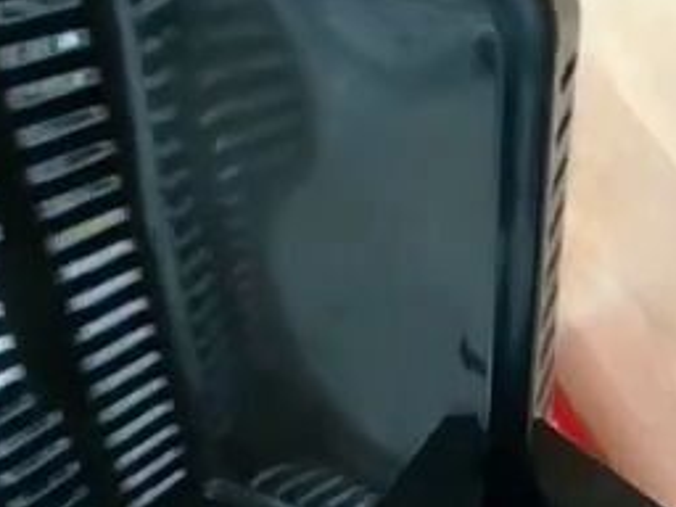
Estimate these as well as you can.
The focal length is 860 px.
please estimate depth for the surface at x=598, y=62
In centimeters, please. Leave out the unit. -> 31.0
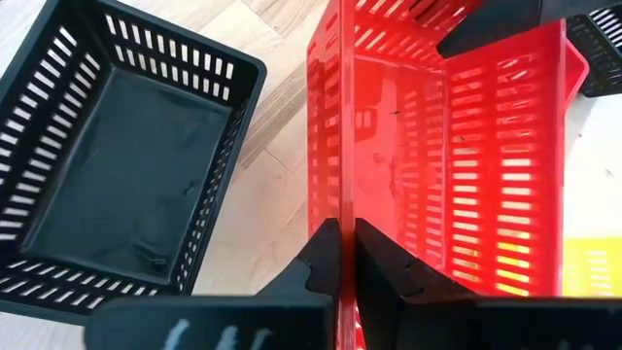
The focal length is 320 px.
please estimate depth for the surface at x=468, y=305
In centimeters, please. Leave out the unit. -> 3.7
